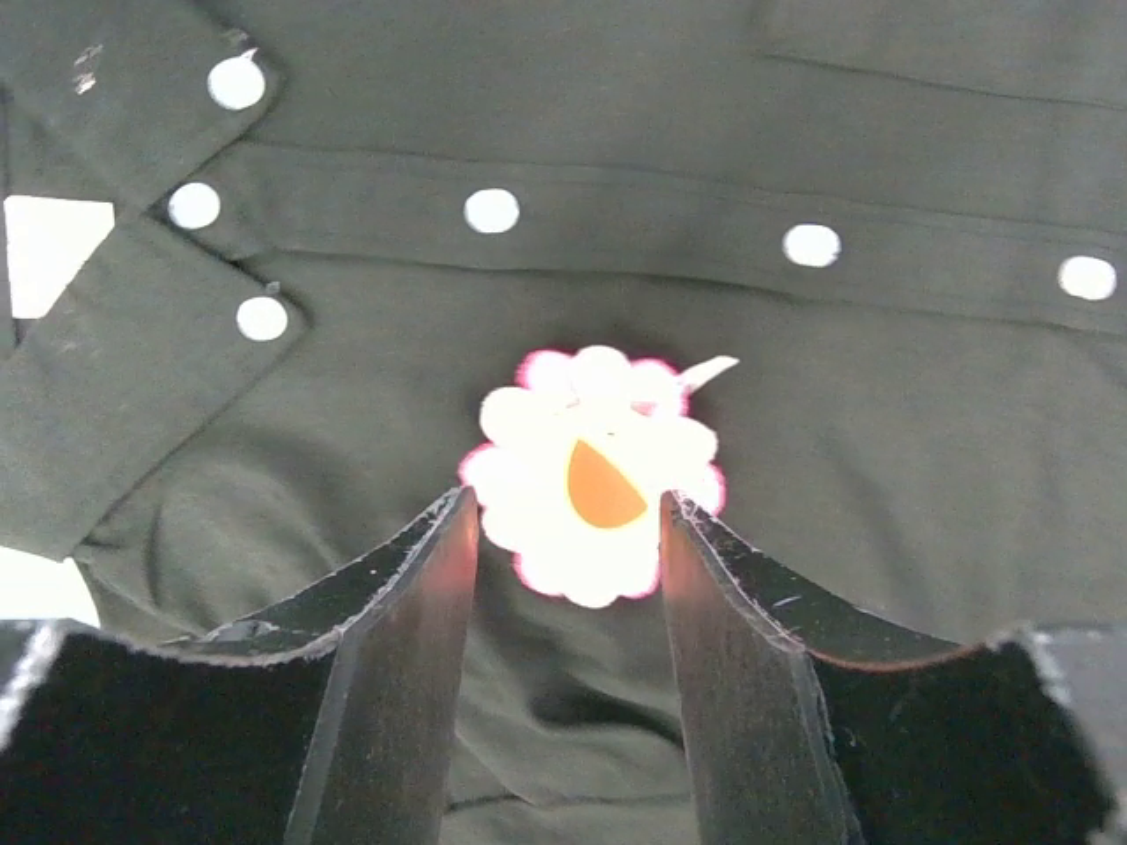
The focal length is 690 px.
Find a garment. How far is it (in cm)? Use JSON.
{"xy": [918, 418], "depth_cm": 20.8}
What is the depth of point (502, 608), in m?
0.196
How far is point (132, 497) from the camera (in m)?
0.196
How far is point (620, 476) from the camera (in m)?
0.190
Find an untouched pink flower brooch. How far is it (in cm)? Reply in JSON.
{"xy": [592, 435], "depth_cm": 19.0}
